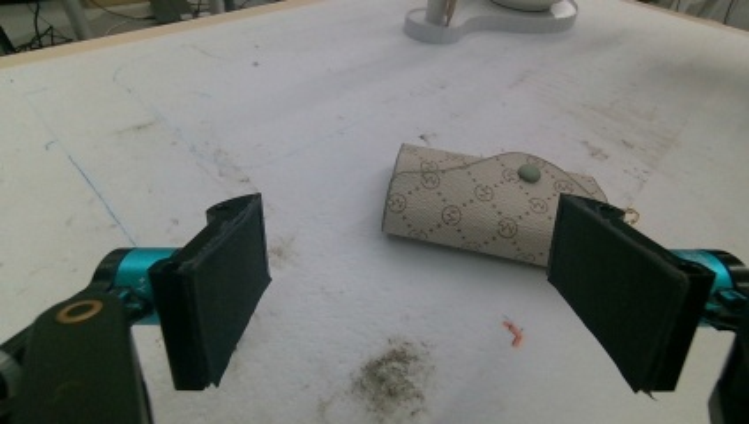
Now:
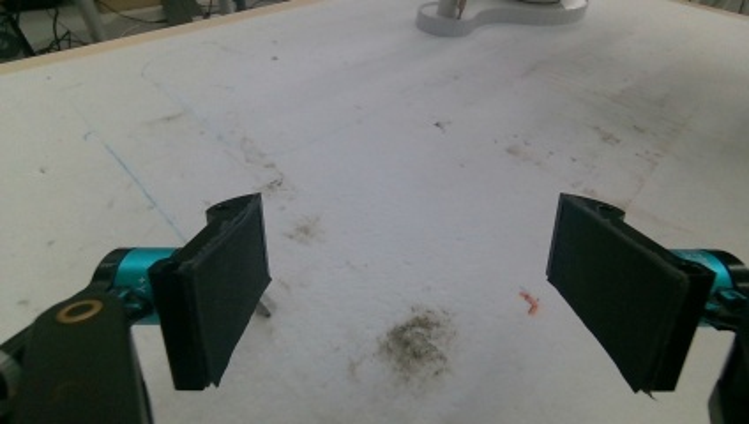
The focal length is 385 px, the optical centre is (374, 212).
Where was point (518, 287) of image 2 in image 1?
[502, 315]
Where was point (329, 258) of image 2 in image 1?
[302, 284]
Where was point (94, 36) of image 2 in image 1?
[78, 32]
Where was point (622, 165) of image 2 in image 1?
[611, 182]
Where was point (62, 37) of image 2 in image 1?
[44, 33]
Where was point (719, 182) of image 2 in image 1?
[708, 201]
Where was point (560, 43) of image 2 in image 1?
[549, 52]
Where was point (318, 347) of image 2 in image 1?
[287, 384]
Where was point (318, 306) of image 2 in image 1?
[289, 338]
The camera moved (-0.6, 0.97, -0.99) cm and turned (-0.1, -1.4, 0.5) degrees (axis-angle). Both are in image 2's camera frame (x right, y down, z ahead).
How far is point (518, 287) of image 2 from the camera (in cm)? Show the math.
Match in image 1: (502, 315)
Lens distortion: small
Corrected for the turn = (502, 315) rotated by (0.1, 1.4, -0.5) degrees = (513, 314)
Parallax in y = 314 − 287 = 27 px
Pixels from centre = 314 − 212 = 102 px
Depth = (focal length × move down − pixels from centre × move ahead) ÷ parallax = (385 × 0.97 − 102 × (-0.99)) ÷ 27 = (373.45 − (-100.98)) ÷ 27 = 474.43 ÷ 27 = 17.6 cm
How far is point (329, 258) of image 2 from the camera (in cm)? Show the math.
Match in image 1: (302, 284)
Lens distortion: small
Corrected for the turn = (302, 284) rotated by (0.1, 1.4, -0.5) degrees = (312, 284)
Parallax in y = 284 − 258 = 26 px
Pixels from centre = 284 − 212 = 72 px
Depth = (focal length × move down − pixels from centre × move ahead) ÷ parallax = (385 × 0.97 − 72 × (-0.99)) ÷ 26 = (373.45 − (-71.28)) ÷ 26 = 444.73 ÷ 26 = 17.1 cm
